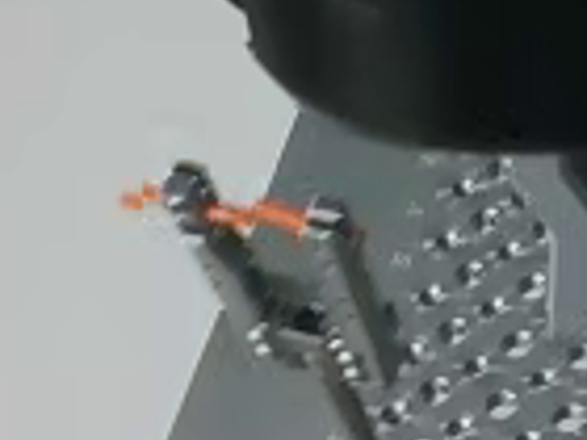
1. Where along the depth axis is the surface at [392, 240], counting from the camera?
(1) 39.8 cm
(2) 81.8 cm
1
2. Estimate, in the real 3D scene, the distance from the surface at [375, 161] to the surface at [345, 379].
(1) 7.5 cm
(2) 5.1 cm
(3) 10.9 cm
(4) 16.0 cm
4
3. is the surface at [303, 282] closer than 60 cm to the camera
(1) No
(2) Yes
2
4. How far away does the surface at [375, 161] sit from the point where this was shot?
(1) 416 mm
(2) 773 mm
1
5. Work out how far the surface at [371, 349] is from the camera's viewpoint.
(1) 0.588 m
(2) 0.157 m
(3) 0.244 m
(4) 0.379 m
3
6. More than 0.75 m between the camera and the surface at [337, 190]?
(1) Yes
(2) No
2
